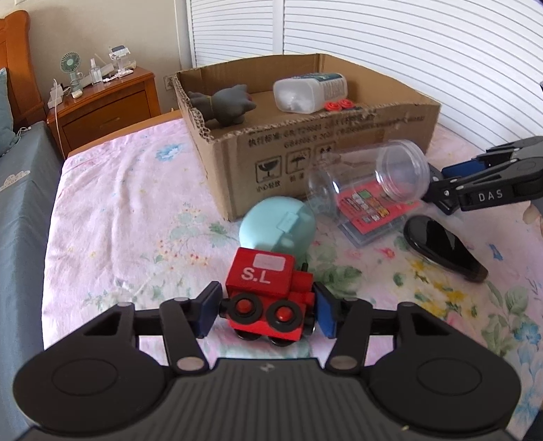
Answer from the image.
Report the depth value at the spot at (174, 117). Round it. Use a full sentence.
The spot at (174, 117) sits 14 inches from the camera.

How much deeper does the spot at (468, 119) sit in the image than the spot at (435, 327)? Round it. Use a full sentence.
The spot at (468, 119) sits deeper in the scene than the spot at (435, 327), by 13 inches.

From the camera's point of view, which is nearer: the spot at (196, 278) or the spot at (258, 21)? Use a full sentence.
Of the two, the spot at (196, 278) and the spot at (258, 21), the one nearest the camera is the spot at (196, 278).

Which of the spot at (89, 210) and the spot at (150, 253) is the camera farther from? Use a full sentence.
Between the spot at (150, 253) and the spot at (89, 210), the one that lies farther from the camera is the spot at (89, 210).

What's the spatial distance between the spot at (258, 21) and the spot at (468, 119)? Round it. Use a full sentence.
Measured point to point, the spot at (258, 21) and the spot at (468, 119) are 29 inches apart.

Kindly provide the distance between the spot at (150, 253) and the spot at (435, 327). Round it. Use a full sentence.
The vector from the spot at (150, 253) to the spot at (435, 327) has a length of 7 inches.

